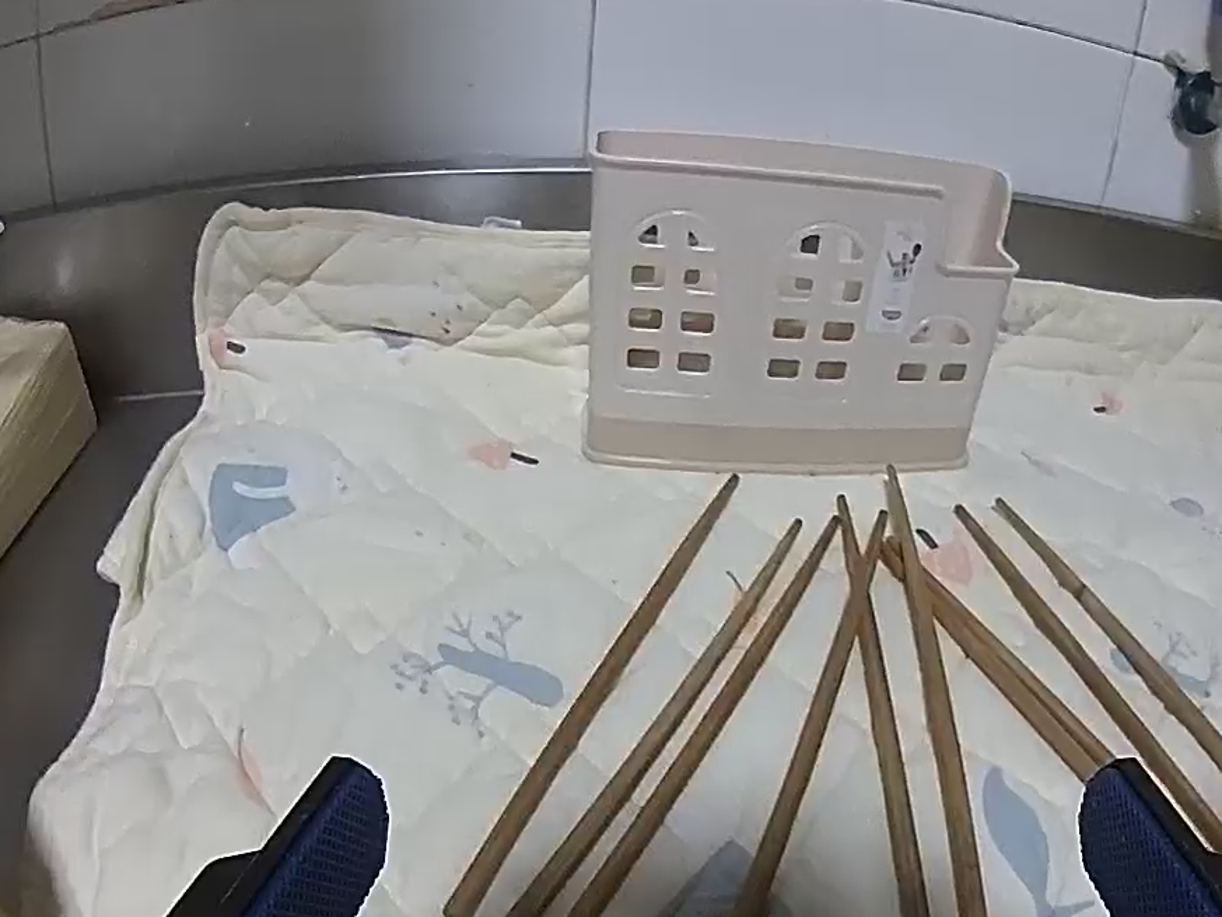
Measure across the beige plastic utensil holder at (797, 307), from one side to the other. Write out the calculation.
Actual size ~ 15.7 cm
Edges: (793, 472), (807, 143)
Size in pixels = sqrt((807 - 793)**2 + (472 - 143)**2) = 329 px
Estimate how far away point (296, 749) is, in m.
0.24
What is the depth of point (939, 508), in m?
0.39
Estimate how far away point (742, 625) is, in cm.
31.5
